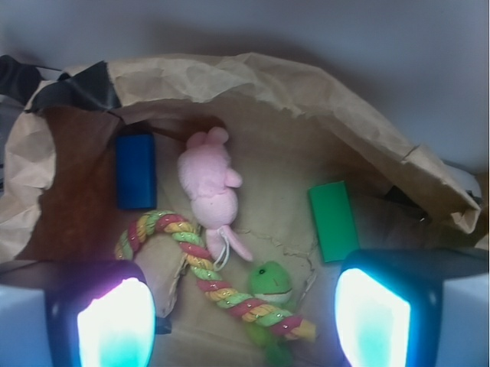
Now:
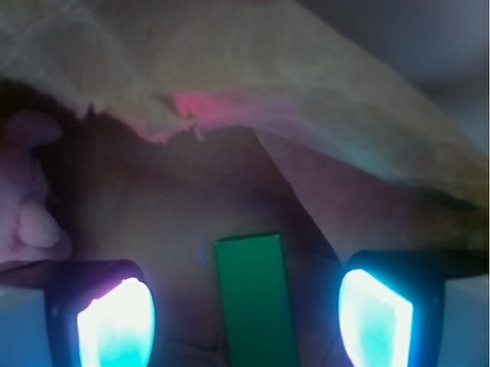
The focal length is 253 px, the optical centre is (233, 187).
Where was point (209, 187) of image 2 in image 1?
[305, 166]
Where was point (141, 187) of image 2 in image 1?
[269, 168]
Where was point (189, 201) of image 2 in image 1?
[294, 174]
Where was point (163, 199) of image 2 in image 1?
[281, 173]
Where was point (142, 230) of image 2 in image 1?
[271, 190]
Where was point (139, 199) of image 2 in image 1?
[269, 174]
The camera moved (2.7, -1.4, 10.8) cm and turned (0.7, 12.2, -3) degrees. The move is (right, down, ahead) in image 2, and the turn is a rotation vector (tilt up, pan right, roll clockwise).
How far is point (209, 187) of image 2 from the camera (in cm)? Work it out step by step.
Same point in image 1: (305, 166)
Lens distortion: small
Without the rotation = (305, 166) rotated by (-0.7, -12.2, 3) degrees = (250, 172)
Disparity in x = 250 - 209 = 41 px
Pixels from centre = 250 - 233 = 17 px
Depth = (focal length · move right - pixels from centre · move ahead) / disparity = (253 · 2.7 - 17 · 10.8) / 41 = (683.1 - 183.6) / 41 = 499.5 / 41 = 12.2 cm
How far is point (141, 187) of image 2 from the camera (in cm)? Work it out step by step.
Same point in image 1: (269, 168)
Lens distortion: small
Without the rotation = (269, 168) rotated by (-0.7, -12.2, 3) degrees = (216, 172)
Disparity in x = 216 - 141 = 75 px
Pixels from centre = 216 - 233 = -17 px
Depth = (focal length · move right - pixels from centre · move ahead) / disparity = (253 · 2.7 - (-17) · 10.8) / 75 = (683.1 - (-183.6)) / 75 = 866.7 / 75 = 11.6 cm
